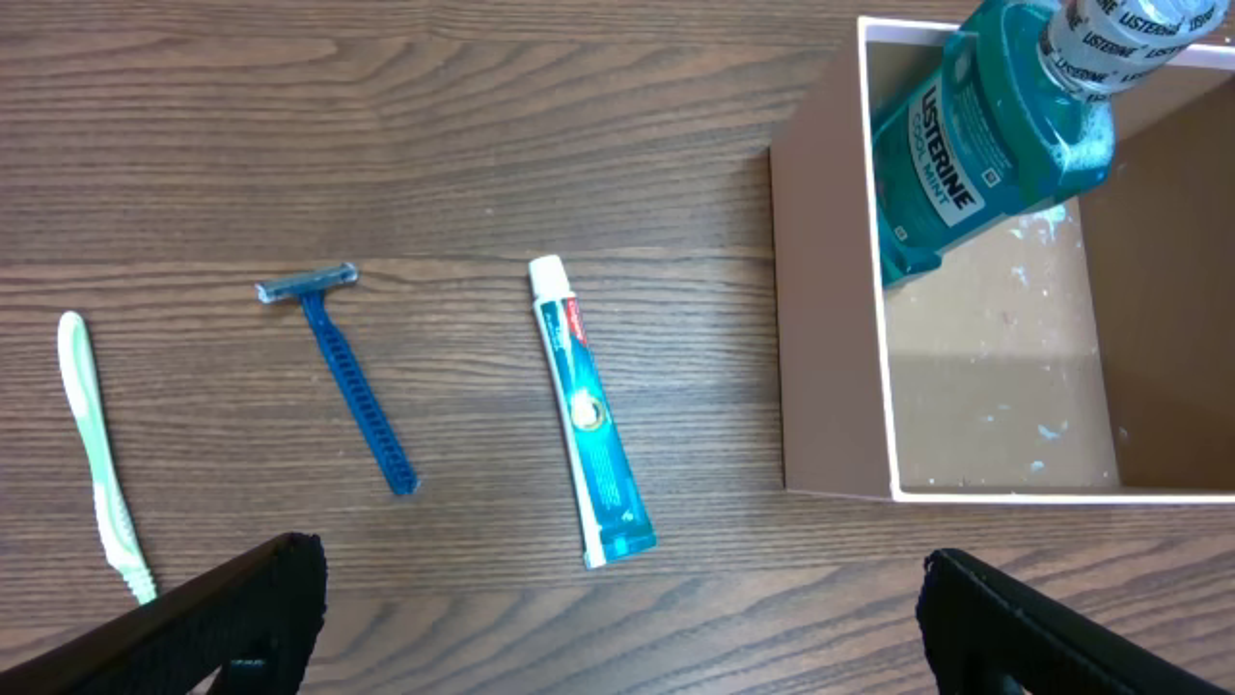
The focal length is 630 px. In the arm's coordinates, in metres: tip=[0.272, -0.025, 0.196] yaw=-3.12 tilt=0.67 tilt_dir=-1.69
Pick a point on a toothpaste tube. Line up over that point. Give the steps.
Toothpaste tube: pixel (620, 533)
Where the gripper would land: (567, 510)
Offset right in the image ≈ 0.024 m
Offset up in the image ≈ -0.010 m
Image right, in the arm's axes = (cos(yaw), sin(yaw)) = (cos(-3.12), sin(-3.12)) = (-1.000, -0.022)
Image up, in the arm's axes = (-sin(yaw), cos(yaw)) = (0.022, -1.000)
Move = offset right × image right + offset up × image up = 0.024 × (-1.000, -0.022) + (-0.010) × (0.022, -1.000) = (-0.024, 0.009) m
Goal = tip + move = (0.272, -0.025) + (-0.024, 0.009) = (0.248, -0.016) m
Distance to move = √((-0.024)² + 0.009²) = 0.026 m
Lined up already (within 0.02 m)? 0.026 ≥ 0.02, so no
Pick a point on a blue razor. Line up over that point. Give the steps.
Blue razor: pixel (305, 286)
Where the gripper would land: (567, 510)
Offset right in the image ≈ -0.123 m
Offset up in the image ≈ 0.100 m
Image right, in the arm's axes = (cos(yaw), sin(yaw)) = (cos(-3.12), sin(-3.12)) = (-1.000, -0.022)
Image up, in the arm's axes = (-sin(yaw), cos(yaw)) = (0.022, -1.000)
Move = offset right × image right + offset up × image up = -0.123 × (-1.000, -0.022) + 0.100 × (0.022, -1.000) = (0.125, -0.097) m
Goal = tip + move = (0.272, -0.025) + (0.125, -0.097) = (0.397, -0.122) m
Distance to move = √(0.125² + (-0.097)²) = 0.158 m
Lined up already (within 0.02 m)? 0.158 ≥ 0.02, so no
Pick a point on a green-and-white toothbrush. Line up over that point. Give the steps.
Green-and-white toothbrush: pixel (80, 373)
Where the gripper would land: (567, 510)
Offset right in the image ≈ -0.219 m
Offset up in the image ≈ 0.059 m
Image right, in the arm's axes = (cos(yaw), sin(yaw)) = (cos(-3.12), sin(-3.12)) = (-1.000, -0.022)
Image up, in the arm's axes = (-sin(yaw), cos(yaw)) = (0.022, -1.000)
Move = offset right × image right + offset up × image up = -0.219 × (-1.000, -0.022) + 0.059 × (0.022, -1.000) = (0.220, -0.054) m
Goal = tip + move = (0.272, -0.025) + (0.220, -0.054) = (0.492, -0.079) m
Distance to move = √(0.220² + (-0.054)²) = 0.227 m
Lined up already (within 0.02 m)? 0.227 ≥ 0.02, so no
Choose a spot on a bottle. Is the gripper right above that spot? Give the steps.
Bottle: pixel (996, 136)
Where the gripper would land: (567, 510)
Offset right in the image ≈ 0.142 m
Offset up in the image ≈ 0.131 m
Image right, in the arm's axes = (cos(yaw), sin(yaw)) = (cos(-3.12), sin(-3.12)) = (-1.000, -0.022)
Image up, in the arm's axes = (-sin(yaw), cos(yaw)) = (0.022, -1.000)
Move = offset right × image right + offset up × image up = 0.142 × (-1.000, -0.022) + 0.131 × (0.022, -1.000) = (-0.139, -0.134) m
Goal = tip + move = (0.272, -0.025) + (-0.139, -0.134) = (0.133, -0.159) m
Distance to move = √((-0.139)² + (-0.134)²) = 0.193 m
Lined up (within 0.02 m)? 0.193 ≥ 0.02, so no
